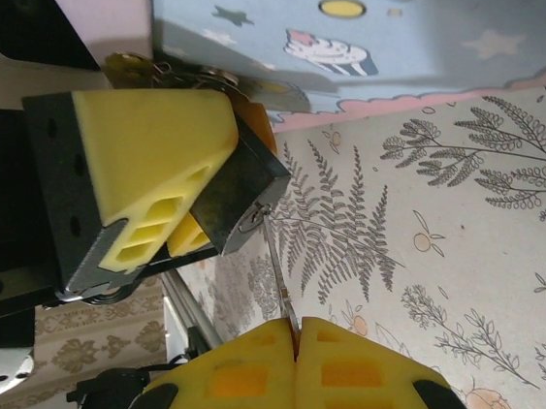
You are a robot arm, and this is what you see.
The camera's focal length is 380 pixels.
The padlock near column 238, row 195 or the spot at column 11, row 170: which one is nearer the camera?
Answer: the padlock near column 238, row 195
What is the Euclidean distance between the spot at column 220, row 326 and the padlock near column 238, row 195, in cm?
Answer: 35.7cm
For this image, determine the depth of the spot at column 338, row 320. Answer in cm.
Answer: 21.7cm
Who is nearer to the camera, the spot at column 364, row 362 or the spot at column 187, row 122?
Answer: the spot at column 364, row 362
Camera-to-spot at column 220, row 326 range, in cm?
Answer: 42.6cm
